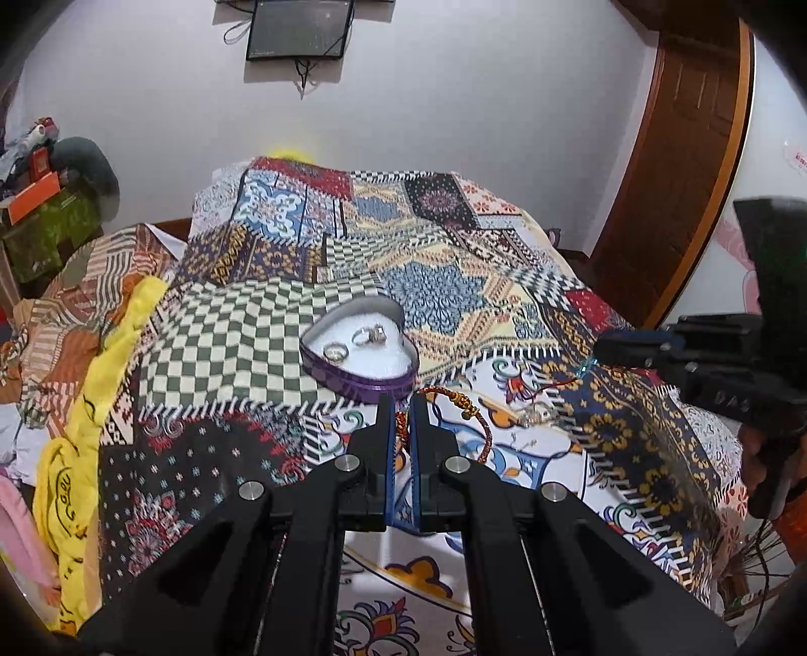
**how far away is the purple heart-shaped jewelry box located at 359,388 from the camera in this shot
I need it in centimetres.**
Depth: 24.1 centimetres.

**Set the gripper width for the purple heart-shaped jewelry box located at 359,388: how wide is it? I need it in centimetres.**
Around 9.6 centimetres across.

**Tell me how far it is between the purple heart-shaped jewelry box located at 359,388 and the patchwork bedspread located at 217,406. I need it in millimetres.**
~124 millimetres

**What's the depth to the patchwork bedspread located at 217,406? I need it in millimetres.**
219 millimetres or so.

